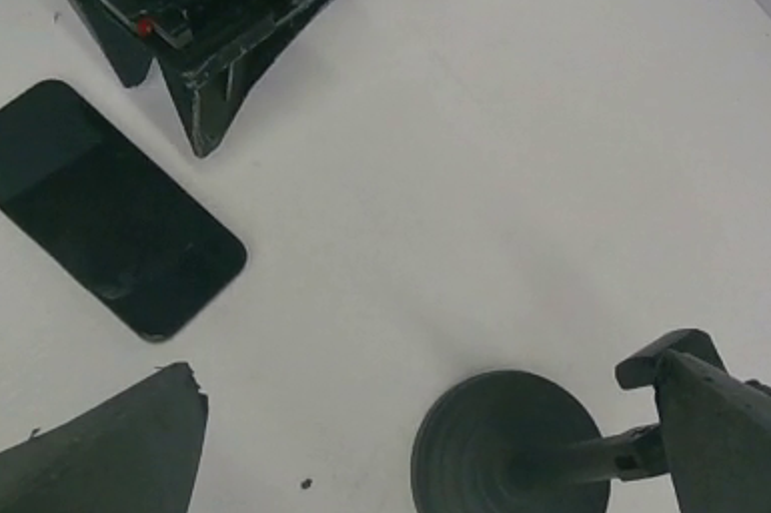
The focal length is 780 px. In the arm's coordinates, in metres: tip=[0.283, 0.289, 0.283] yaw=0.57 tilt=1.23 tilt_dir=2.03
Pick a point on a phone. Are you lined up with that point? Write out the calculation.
Phone: at (49, 161)
Where the gripper would land if it went straight down: (276, 484)
Gap right in the image ~ -0.127 m
Gap up in the image ~ 0.155 m
Image right, in the arm's axes = (cos(yaw), sin(yaw)) = (cos(0.57), sin(0.57)) = (0.842, 0.540)
Image up, in the arm's axes = (-sin(yaw), cos(yaw)) = (-0.540, 0.842)
Move = gap right * image right + gap up * image up = -0.127 * (0.842, 0.540) + 0.155 * (-0.540, 0.842) = (-0.191, 0.062) m
Goal = tip + move = (0.283, 0.289) + (-0.191, 0.062) = (0.092, 0.351) m
Length of the move = sqrt((-0.191)**2 + 0.062**2) = 0.201 m
Lined up (within 0.02 m)? 0.201 >= 0.02, so no
